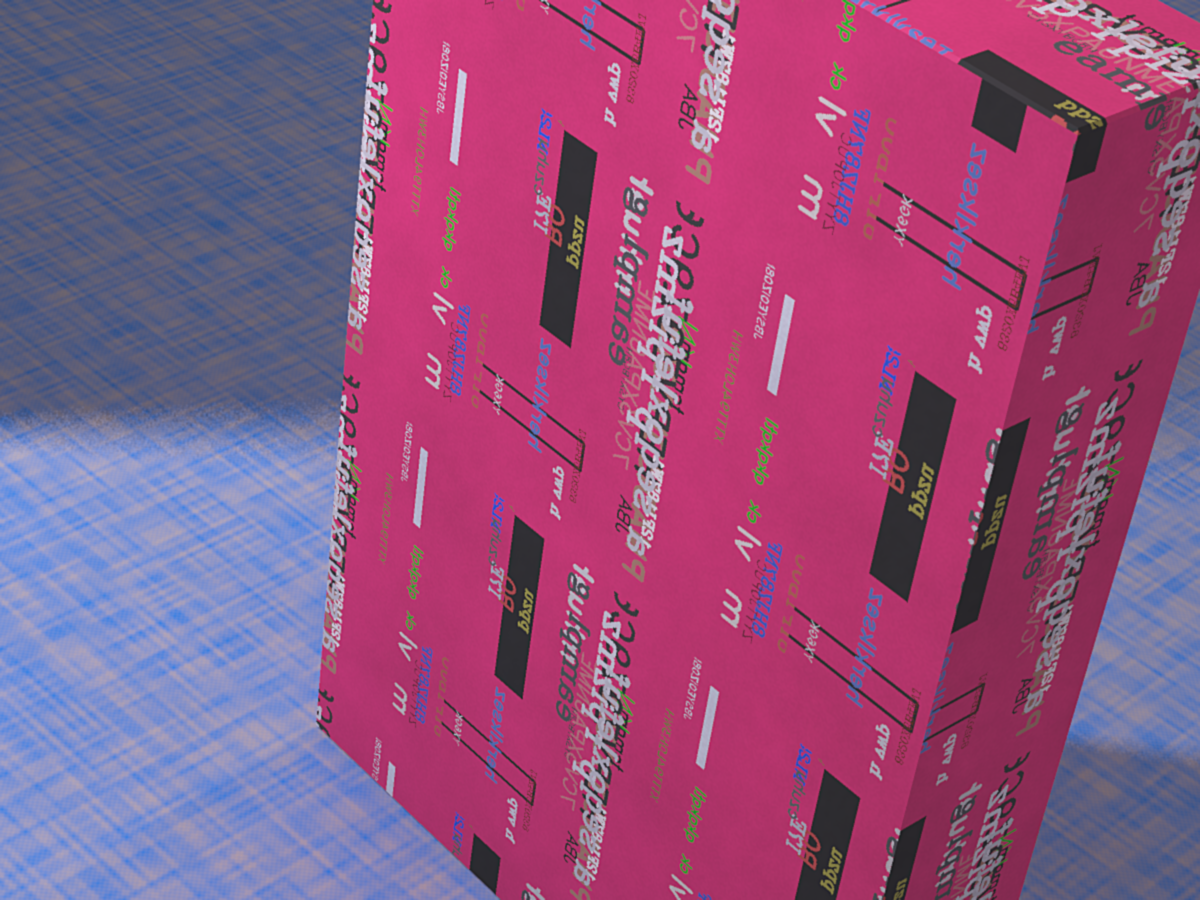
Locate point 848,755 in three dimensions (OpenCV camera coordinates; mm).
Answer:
(52, 64, 576)

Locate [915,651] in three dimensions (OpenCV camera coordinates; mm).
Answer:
(63, 40, 549)

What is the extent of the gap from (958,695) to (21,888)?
0.260 m

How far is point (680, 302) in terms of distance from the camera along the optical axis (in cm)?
57.0

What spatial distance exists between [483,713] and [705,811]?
0.080m

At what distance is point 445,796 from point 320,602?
102 mm

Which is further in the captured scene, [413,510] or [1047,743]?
[413,510]

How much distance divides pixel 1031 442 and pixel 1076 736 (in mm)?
279

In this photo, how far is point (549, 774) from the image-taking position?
2.184 feet

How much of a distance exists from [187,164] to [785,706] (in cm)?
45.6

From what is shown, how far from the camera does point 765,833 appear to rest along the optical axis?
23.89 inches

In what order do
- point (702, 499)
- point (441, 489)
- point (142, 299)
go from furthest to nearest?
point (142, 299) > point (441, 489) > point (702, 499)

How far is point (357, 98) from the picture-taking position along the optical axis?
1025 mm

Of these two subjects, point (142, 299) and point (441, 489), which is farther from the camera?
point (142, 299)

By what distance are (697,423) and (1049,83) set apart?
0.125m

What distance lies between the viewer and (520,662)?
660 mm

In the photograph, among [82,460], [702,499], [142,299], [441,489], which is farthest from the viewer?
[142,299]

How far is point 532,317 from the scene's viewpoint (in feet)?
2.004

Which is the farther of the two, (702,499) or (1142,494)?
(1142,494)

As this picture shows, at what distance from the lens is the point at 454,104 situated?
1.992 feet

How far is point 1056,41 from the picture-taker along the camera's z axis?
499 mm

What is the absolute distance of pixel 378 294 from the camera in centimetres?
65.5

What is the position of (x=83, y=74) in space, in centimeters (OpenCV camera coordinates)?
(-19.0, -13.8, 101.5)
